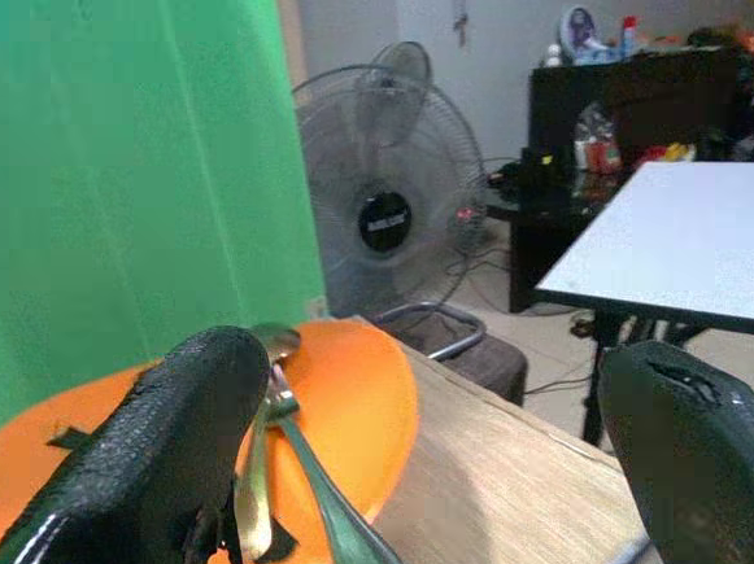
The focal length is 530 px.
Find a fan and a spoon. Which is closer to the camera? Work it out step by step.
Fan: pixel (389, 148), depth: about 77.8 cm
Spoon: pixel (280, 340), depth: about 33.6 cm
Depths: 33.6 < 77.8
Answer: spoon
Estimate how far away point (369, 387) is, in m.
0.30
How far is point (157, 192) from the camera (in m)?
0.39
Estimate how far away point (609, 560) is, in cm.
26.0
